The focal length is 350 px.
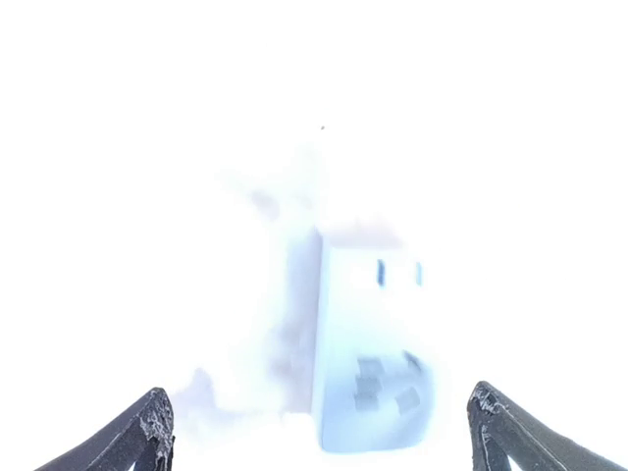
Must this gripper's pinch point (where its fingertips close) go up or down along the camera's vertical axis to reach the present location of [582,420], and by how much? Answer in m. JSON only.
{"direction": "down", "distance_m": 0.063}

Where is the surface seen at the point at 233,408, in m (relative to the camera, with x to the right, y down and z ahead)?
(-0.033, 0.069, 0.125)

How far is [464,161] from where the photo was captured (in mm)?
141

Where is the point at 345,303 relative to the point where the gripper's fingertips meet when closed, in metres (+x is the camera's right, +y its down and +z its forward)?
(0.008, -0.030, 0.010)

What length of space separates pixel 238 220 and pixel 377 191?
5.5 centimetres

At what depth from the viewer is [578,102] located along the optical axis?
0.509 feet

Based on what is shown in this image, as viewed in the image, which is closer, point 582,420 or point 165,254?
point 165,254

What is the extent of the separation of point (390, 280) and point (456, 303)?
0.051 metres

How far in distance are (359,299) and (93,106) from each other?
13.5cm

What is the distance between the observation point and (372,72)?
5.43 inches

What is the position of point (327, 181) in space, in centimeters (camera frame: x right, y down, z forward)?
(0.5, -2.1, 13.4)

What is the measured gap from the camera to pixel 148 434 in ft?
0.254

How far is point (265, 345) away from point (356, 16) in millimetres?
150

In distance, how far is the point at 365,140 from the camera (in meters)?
0.136

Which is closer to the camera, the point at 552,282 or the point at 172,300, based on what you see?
the point at 172,300

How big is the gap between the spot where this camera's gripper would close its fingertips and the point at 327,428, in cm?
1.4

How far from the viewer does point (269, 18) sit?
0.134m

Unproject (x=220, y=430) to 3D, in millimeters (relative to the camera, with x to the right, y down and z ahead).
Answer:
(-39, 80, 124)

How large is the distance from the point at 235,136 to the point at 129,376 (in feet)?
0.350

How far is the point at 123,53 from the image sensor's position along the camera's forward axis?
0.409 feet

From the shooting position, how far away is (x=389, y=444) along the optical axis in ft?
0.338

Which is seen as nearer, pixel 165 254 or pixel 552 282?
pixel 165 254

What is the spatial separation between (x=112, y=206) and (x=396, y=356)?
0.120m

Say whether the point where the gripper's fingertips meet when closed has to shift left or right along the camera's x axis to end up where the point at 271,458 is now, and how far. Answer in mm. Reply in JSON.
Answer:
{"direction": "left", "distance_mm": 20}

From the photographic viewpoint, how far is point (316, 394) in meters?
0.128
